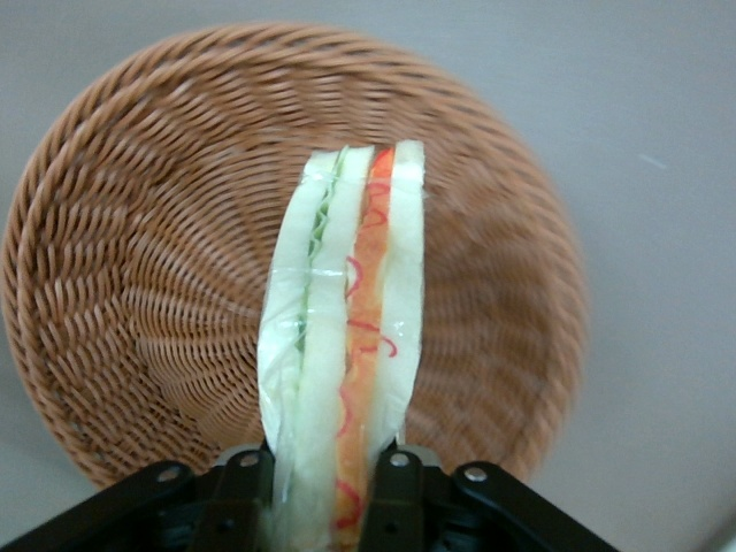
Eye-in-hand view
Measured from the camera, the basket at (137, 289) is 27 cm away.
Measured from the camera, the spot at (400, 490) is 10 cm away.
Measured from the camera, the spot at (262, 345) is 13 cm away.
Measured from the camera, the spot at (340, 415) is 12 cm away.
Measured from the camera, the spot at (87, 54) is 25 cm away.
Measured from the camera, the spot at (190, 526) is 10 cm away.
